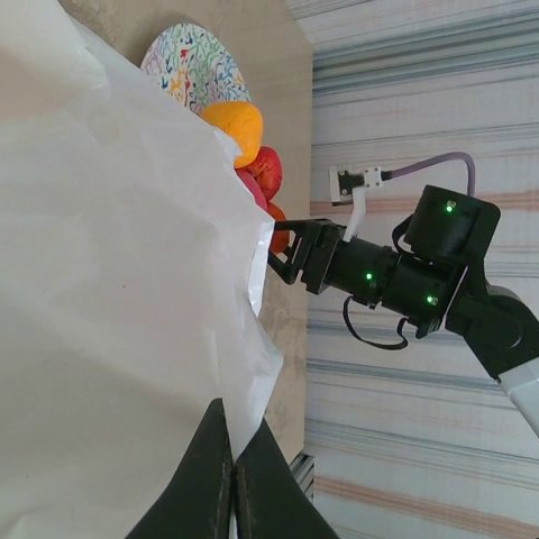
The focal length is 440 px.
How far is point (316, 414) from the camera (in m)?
0.824
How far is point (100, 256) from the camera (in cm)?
25.8
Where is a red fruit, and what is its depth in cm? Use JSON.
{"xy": [265, 167], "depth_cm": 45.0}
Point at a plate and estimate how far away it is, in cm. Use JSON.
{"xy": [190, 64], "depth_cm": 40.3}
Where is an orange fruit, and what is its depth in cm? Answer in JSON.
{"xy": [237, 118], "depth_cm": 38.1}
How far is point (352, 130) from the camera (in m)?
0.789
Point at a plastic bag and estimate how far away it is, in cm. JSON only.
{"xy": [70, 235], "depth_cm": 25.2}
